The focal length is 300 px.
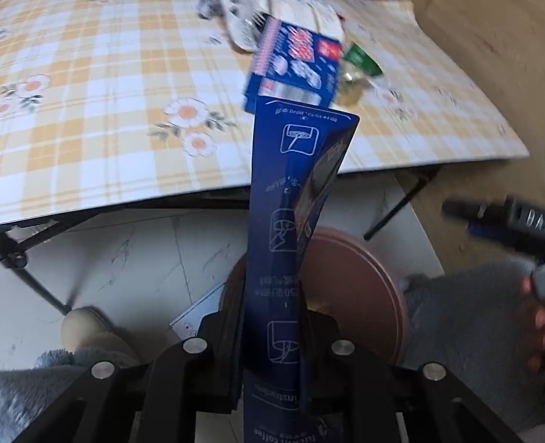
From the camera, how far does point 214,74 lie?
0.967 ft

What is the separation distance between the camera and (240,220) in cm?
80.0

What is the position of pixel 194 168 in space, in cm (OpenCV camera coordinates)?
(-6.2, -4.2, 23.1)

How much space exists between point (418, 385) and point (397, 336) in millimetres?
370

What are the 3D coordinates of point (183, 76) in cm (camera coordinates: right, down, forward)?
(-9.3, -15.1, 28.1)

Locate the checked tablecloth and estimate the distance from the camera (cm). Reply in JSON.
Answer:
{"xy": [71, 80], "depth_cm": 23.7}

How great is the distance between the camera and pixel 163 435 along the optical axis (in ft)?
0.152

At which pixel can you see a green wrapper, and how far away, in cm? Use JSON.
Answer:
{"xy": [360, 58], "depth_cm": 30.3}

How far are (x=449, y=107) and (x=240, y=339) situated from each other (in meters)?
0.552

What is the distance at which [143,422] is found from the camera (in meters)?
0.049

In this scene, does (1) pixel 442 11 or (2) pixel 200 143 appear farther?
(1) pixel 442 11

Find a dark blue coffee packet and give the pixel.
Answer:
(294, 228)

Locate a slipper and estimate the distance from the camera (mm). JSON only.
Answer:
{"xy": [87, 326], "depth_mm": 487}

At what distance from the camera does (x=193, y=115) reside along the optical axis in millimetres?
258

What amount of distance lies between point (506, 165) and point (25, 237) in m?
1.069

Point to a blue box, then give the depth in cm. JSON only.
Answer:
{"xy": [298, 65], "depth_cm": 26.0}

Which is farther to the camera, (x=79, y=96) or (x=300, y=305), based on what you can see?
(x=79, y=96)

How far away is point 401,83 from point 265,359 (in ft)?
1.574

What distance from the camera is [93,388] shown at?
5.6cm

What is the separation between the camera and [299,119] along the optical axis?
0.112 meters

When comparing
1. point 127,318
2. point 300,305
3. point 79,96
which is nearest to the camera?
point 300,305

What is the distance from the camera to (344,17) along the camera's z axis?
0.514 meters
